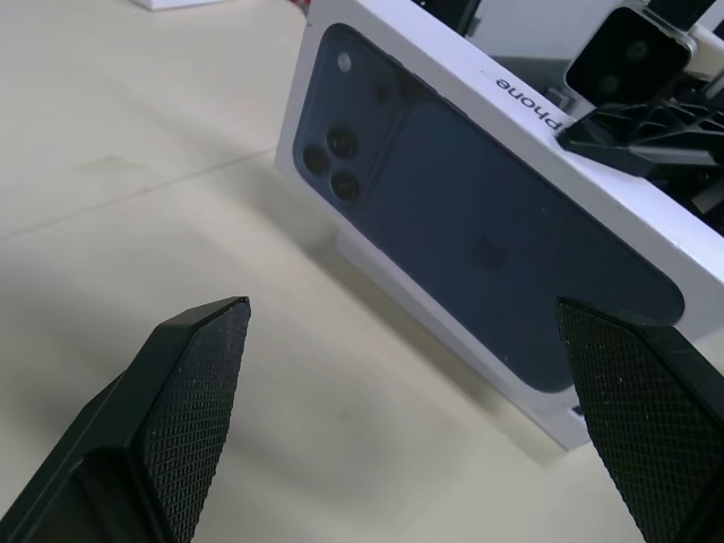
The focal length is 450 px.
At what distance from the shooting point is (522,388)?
20.8 cm

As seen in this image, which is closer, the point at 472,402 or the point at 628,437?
the point at 628,437

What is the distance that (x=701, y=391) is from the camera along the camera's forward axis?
2.36 inches

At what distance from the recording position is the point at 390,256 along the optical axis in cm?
22.1

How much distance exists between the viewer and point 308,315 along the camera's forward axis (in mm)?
236

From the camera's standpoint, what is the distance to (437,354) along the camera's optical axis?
0.244 meters

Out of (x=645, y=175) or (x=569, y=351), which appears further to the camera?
(x=645, y=175)

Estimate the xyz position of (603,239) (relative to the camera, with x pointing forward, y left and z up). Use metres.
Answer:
(0.148, -0.081, 0.011)

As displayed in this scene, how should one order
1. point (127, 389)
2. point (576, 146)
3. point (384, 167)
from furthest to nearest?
point (384, 167) > point (576, 146) > point (127, 389)

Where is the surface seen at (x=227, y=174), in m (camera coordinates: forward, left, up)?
(0.300, 0.091, 0.067)

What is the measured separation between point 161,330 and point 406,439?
15.5 centimetres

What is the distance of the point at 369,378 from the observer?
0.724ft

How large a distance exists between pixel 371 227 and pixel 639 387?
160mm

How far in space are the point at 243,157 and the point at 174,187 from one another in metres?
0.060

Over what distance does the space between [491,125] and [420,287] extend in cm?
8.8

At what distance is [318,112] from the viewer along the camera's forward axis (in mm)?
207

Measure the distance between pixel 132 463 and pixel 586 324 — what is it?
0.082 meters

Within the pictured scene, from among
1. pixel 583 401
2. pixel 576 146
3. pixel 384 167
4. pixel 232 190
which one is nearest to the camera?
pixel 583 401

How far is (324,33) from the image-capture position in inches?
7.27

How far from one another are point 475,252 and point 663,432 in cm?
12.2

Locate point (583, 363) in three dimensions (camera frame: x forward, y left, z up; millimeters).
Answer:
(90, -45, -19)

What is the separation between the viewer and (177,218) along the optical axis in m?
0.258
